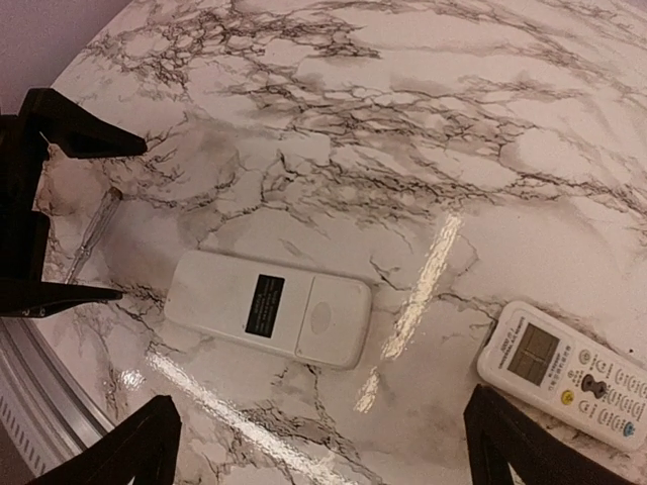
In an upside-down mirrored copy of this picture, flipped only top to bottom, which half holds the white remote control seen at [533, 358]: left or right?
right
To back away from the white remote control seen at [533, 358], should the gripper move toward the left or right side of the image?
left
